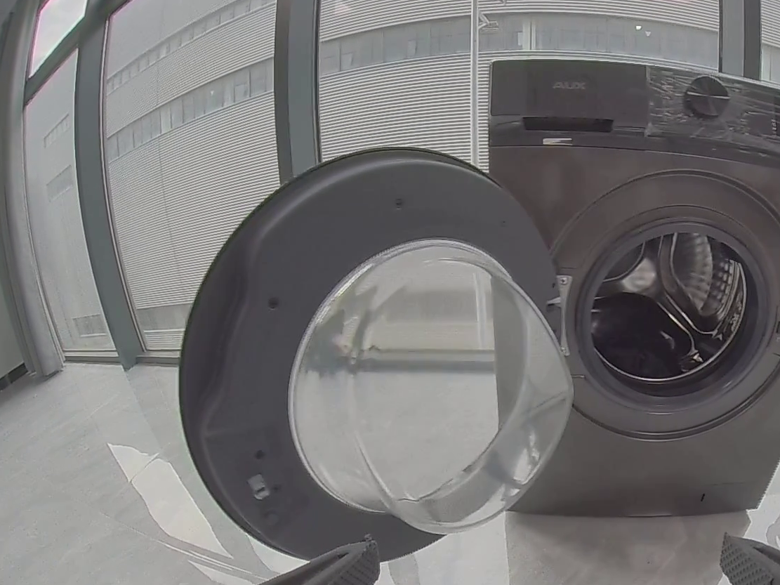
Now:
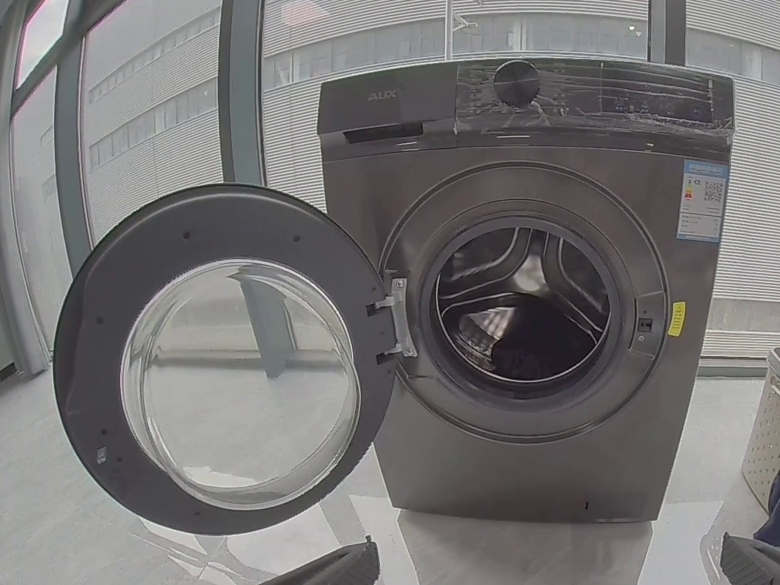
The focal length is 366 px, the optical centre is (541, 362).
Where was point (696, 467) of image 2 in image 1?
hidden
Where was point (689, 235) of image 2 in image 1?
out of view
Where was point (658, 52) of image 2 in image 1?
[734, 64]
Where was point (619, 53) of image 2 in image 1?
[695, 62]
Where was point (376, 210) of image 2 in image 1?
[549, 202]
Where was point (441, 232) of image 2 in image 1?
[616, 230]
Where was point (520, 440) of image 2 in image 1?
[656, 437]
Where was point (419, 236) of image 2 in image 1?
[591, 232]
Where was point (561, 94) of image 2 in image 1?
[742, 114]
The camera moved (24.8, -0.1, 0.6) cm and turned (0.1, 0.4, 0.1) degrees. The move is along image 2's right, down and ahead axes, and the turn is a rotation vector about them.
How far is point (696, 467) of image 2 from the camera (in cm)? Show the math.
In image 1: hidden, so can't triangulate
Depth ≈ 92.8 cm
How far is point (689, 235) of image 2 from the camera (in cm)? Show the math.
In image 1: out of view, so can't triangulate
Depth ≈ 48.2 cm
